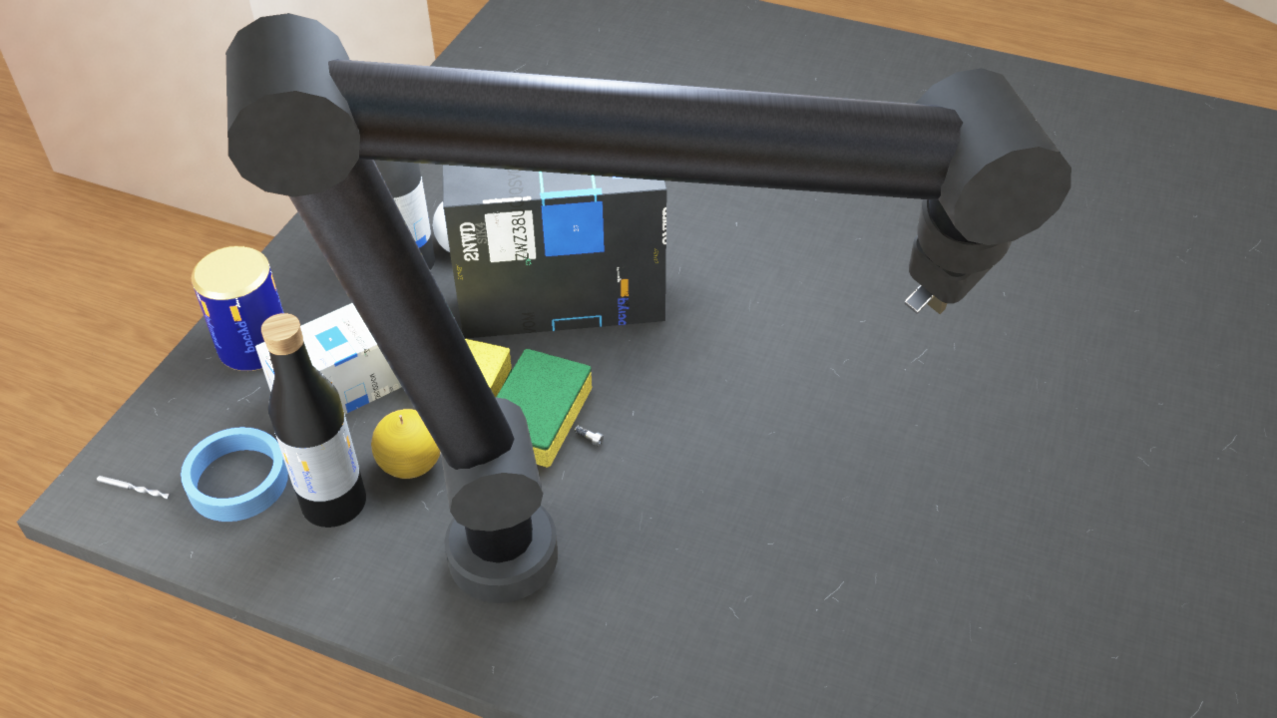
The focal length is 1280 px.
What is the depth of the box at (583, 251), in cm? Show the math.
Real size ≈ 21.1 cm
Opposite edges: (450, 251), (665, 251)
Size in pixels = 665 - 450 = 215 px
Depth = focal length · real size / size in pixels = 1280 · 21.1 / 215 = 125.6 cm
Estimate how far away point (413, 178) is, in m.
1.299
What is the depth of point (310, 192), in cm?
75.6
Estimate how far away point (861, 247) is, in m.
1.414
